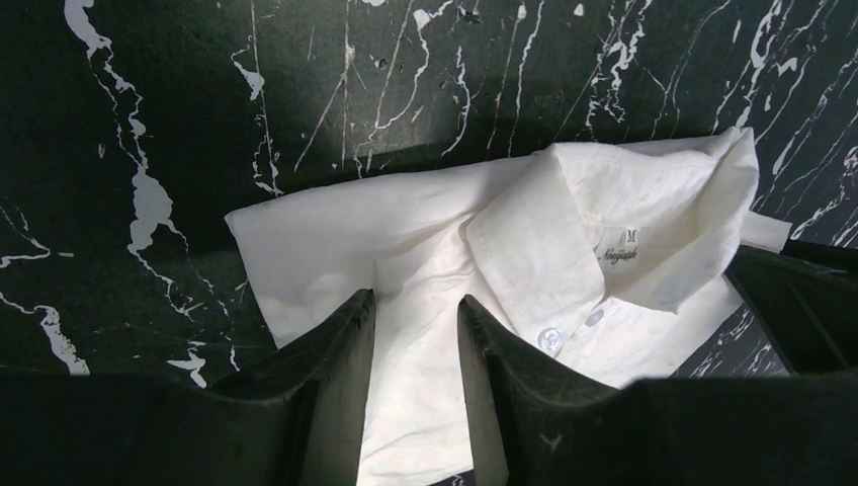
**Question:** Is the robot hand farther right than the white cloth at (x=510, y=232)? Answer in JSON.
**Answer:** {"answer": false}

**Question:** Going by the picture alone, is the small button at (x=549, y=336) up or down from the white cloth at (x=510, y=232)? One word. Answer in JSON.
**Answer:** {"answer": "down"}

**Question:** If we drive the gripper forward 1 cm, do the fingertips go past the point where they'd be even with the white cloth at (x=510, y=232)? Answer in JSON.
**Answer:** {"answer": false}

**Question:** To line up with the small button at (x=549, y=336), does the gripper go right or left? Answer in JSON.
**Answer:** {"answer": "right"}

